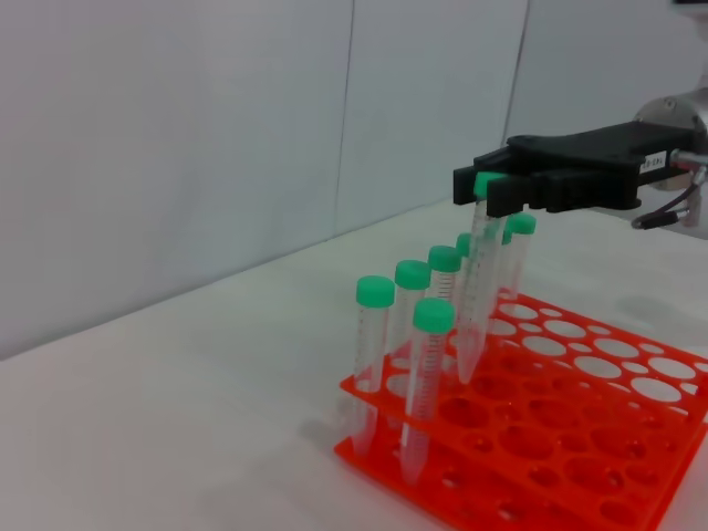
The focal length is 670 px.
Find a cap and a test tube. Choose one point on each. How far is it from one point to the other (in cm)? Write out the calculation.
Cap: at (374, 290), depth ≈ 35.2 cm
Test tube: at (434, 318), depth ≈ 33.2 cm
Offset across the image ≈ 3.1 cm
Depth offset = 35.2 − 33.2 = 2.0 cm
Straight-line distance = √(offset across the image² + depth offset²) = √(3.1² + 2.0²) = 3.7 cm
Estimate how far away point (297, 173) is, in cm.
65.7
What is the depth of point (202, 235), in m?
0.583
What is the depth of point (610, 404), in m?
0.401
